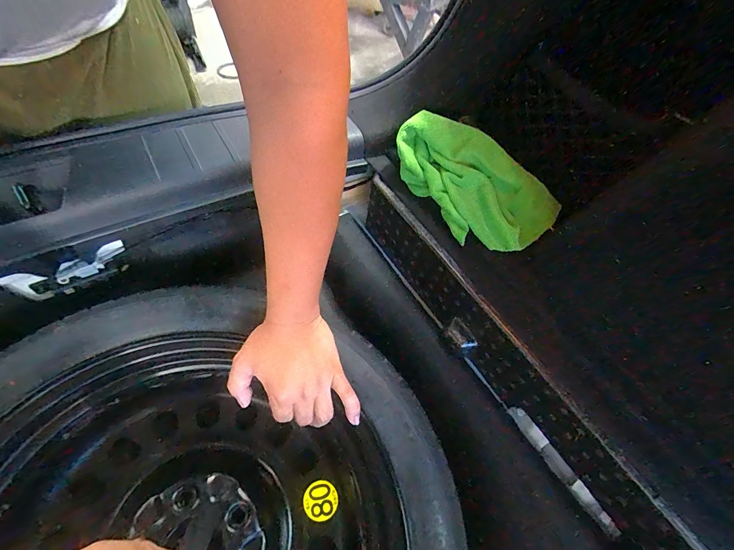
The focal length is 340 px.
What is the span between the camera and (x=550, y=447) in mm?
403

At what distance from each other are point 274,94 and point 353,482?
43.1 cm

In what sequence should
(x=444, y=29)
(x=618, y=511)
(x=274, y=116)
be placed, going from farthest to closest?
(x=444, y=29) > (x=618, y=511) > (x=274, y=116)

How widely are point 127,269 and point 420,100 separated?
494 mm

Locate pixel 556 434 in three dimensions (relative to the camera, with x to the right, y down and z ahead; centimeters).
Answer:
(21.6, 18.1, 38.5)

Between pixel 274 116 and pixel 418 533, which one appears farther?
pixel 418 533

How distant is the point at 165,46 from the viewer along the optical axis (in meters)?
0.478

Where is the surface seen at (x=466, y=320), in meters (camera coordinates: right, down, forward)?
(0.131, 0.060, 0.446)

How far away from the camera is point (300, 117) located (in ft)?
0.814

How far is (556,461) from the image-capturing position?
1.311ft

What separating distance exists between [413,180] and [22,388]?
52.1cm

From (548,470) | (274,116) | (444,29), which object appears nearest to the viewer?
(274,116)

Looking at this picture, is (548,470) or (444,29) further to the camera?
(444,29)

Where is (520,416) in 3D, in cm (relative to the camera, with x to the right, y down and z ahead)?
(19.4, 17.9, 42.9)

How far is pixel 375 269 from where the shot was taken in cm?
54.9

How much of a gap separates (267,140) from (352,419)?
317 mm

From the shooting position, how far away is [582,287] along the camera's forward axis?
1.231 ft

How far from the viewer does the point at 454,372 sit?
1.551ft

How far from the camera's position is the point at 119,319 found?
1.342ft

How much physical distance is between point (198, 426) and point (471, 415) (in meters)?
0.378

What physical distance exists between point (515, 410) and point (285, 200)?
37.9cm

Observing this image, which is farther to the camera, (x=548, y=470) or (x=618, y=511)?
(x=548, y=470)

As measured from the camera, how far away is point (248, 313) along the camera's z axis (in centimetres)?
44.0
